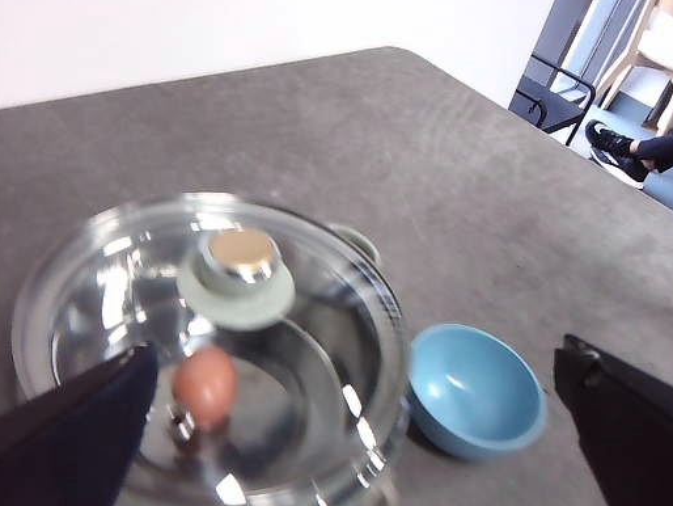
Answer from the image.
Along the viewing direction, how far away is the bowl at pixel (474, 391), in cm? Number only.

53.3

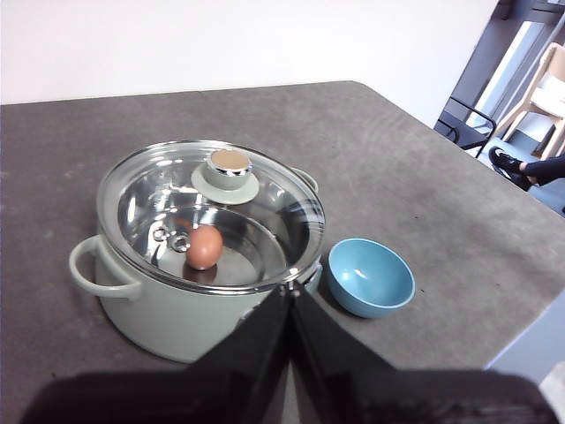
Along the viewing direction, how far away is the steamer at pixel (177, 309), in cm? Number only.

35.7

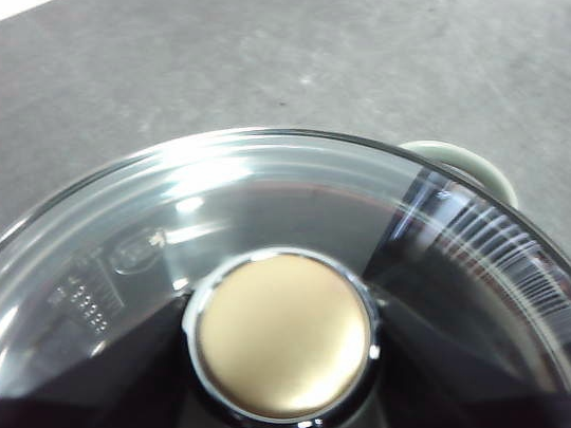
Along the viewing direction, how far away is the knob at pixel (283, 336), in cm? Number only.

9.8

